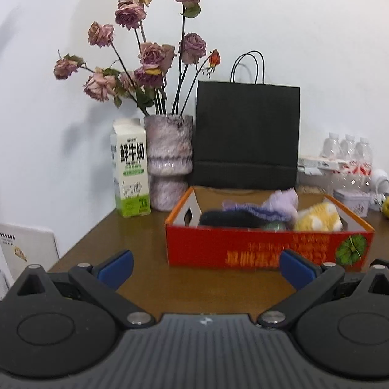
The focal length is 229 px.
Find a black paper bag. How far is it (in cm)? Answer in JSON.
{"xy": [247, 134], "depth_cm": 51.9}
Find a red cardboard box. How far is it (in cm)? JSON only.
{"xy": [269, 246], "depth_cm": 30.5}
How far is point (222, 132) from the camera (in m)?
0.523
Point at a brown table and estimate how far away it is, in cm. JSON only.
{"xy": [146, 281], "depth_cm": 29.6}
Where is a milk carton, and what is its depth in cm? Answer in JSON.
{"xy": [131, 168], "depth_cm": 50.2}
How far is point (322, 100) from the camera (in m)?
0.584
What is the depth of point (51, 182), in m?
0.683
